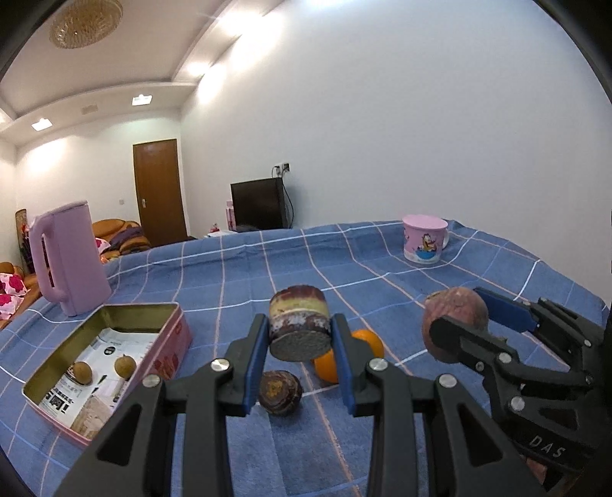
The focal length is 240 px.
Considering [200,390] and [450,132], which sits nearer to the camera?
[200,390]

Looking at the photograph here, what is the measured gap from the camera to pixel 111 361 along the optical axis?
20.1 centimetres

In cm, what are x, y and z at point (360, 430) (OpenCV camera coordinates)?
(4.6, 12.6, 13.7)

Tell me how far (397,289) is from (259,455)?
0.967 ft

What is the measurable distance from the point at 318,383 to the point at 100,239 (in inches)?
148.32

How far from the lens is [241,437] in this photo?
13.6cm

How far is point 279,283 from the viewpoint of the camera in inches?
15.95

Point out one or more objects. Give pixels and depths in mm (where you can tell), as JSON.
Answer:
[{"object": "pink mug", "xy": [425, 240], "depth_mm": 418}, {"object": "wide tabletop", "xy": [459, 275], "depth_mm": 362}, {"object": "small dark fruit", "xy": [279, 392], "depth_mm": 159}, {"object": "tall lilac jug", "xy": [70, 260]}, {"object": "open pink tin", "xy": [168, 344], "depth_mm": 199}]

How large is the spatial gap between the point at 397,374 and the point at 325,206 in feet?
5.152

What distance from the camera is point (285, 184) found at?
181.9 centimetres

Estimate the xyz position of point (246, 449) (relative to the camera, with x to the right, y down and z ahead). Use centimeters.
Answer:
(-3.9, 13.6, 12.6)

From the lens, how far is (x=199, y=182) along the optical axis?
3253 mm

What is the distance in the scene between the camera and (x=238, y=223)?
2.239 m

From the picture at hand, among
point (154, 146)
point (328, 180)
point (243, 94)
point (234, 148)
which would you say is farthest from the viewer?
point (154, 146)

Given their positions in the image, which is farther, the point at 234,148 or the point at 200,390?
the point at 234,148

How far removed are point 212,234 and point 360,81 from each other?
1.936 meters

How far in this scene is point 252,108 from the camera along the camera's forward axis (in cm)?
185.0

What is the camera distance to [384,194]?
120.2 cm
